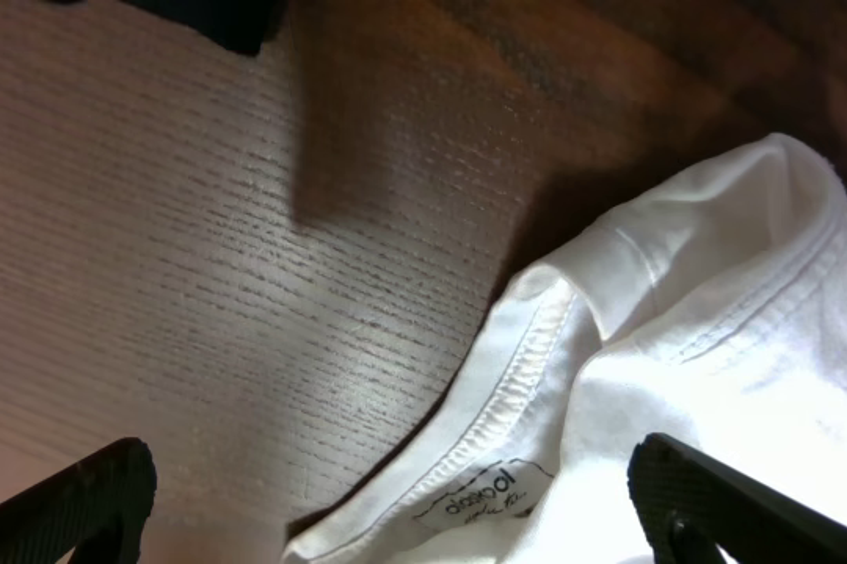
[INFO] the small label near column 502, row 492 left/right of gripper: right
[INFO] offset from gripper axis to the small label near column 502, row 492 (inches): 1.5 to the right, 2.7 down
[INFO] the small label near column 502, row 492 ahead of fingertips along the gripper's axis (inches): 2.1
